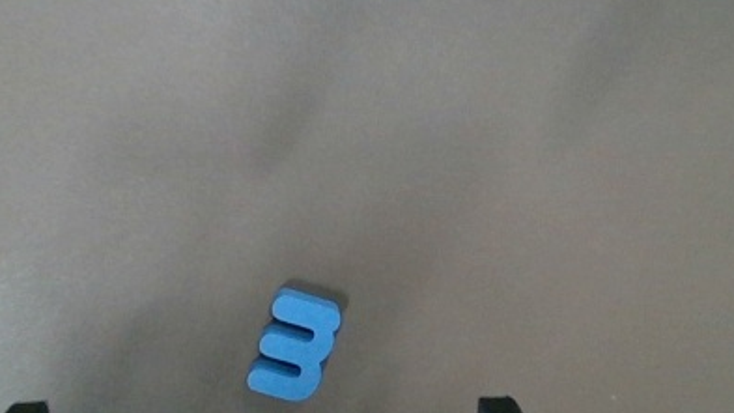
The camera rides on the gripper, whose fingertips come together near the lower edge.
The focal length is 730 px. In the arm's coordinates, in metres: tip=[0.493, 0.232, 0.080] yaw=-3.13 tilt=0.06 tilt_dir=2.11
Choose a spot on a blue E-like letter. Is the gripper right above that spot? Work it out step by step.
Blue E-like letter: at (296, 344)
Spot straight below the gripper: (273, 279)
Gap right in the picture: about 0.008 m
Gap up in the picture: about -0.020 m
Picture right, in the arm's axes = (cos(yaw), sin(yaw)) = (cos(-3.13), sin(-3.13)) = (-1.000, -0.012)
Picture up, in the arm's axes = (-sin(yaw), cos(yaw)) = (0.012, -1.000)
Move = gap right * picture right + gap up * picture up = 0.008 * (-1.000, -0.012) + (-0.020) * (0.012, -1.000) = (-0.008, 0.020) m
New position = tip + move = (0.493, 0.232) + (-0.008, 0.020) = (0.485, 0.252) m
Length of the move = sqrt((-0.008)^2 + 0.020^2) = 0.022 m
Lined up (within 0.02 m)? 0.022 >= 0.02, so no
